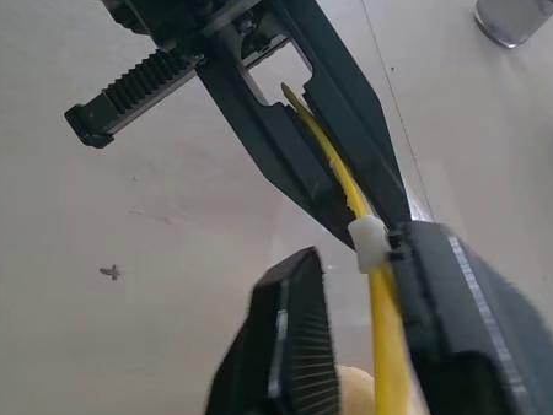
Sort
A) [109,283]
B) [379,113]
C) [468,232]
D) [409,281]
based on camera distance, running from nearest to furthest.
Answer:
1. [409,281]
2. [379,113]
3. [109,283]
4. [468,232]

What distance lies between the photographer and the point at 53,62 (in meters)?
0.249

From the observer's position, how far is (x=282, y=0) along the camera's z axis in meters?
0.123

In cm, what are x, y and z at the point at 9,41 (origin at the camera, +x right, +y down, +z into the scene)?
(-12.8, -8.1, 24.3)

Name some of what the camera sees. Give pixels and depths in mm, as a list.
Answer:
- white slider [370, 242]: 89 mm

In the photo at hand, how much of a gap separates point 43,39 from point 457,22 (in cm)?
41.7

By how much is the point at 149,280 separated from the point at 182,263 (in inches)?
0.69

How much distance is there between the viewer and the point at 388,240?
0.087 meters

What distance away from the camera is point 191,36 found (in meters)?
0.123

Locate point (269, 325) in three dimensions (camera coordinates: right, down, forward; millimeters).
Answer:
(-1, 18, 75)

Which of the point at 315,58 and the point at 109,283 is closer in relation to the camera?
the point at 315,58

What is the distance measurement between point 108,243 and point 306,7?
14.0 cm

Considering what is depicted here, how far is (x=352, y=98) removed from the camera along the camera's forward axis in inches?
4.82

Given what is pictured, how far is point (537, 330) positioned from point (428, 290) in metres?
0.015

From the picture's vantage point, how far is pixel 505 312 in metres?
0.063

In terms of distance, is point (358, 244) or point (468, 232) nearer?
point (358, 244)

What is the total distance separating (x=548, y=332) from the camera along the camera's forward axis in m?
0.062

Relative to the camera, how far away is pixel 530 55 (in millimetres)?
555
